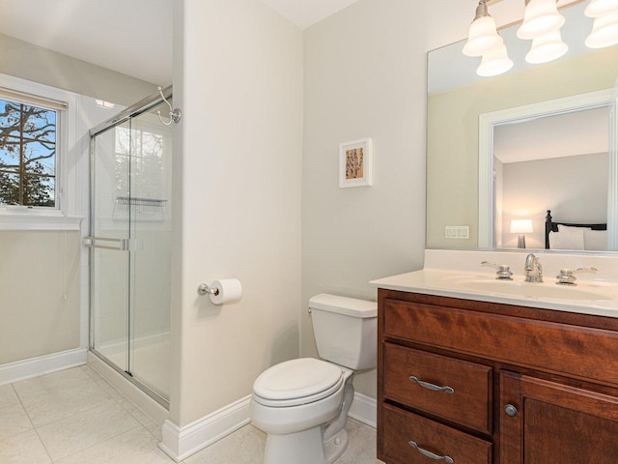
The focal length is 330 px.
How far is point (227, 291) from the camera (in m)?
1.646
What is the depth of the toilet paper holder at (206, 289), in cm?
165.6
